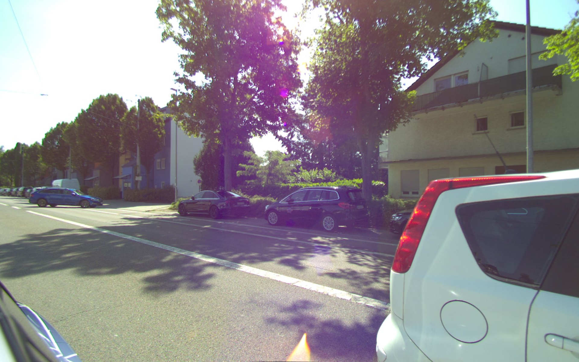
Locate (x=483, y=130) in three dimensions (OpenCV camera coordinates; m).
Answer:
(10.89, -2.64, 16.53)

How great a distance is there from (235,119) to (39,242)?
11.5 metres

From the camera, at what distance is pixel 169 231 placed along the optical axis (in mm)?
10127

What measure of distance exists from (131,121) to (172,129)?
4411mm

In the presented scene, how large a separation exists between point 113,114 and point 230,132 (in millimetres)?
27001

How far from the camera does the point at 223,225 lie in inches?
510

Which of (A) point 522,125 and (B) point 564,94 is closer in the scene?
(B) point 564,94

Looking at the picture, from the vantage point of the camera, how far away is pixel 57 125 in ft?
175

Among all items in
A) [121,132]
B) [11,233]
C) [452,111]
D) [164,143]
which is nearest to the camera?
[11,233]

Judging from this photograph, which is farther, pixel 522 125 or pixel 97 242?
pixel 522 125

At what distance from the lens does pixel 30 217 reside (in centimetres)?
1518

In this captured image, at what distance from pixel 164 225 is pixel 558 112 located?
1852 centimetres

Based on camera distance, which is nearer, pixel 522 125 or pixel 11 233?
pixel 11 233

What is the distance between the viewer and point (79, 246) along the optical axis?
7313 millimetres

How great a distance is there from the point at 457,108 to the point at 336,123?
8187 millimetres

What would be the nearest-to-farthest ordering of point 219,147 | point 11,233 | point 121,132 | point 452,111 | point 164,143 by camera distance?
point 11,233
point 452,111
point 219,147
point 121,132
point 164,143

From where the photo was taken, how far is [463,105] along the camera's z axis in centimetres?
1609

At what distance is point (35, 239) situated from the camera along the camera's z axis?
842 cm

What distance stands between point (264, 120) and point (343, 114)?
8508 mm

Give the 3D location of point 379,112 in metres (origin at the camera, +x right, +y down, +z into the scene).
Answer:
(3.81, -2.65, 12.16)

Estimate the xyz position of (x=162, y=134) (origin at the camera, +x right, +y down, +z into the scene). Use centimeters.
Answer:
(-1328, -482, 3259)

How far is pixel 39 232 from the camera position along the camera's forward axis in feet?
32.0

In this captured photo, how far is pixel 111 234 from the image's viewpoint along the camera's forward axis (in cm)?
914
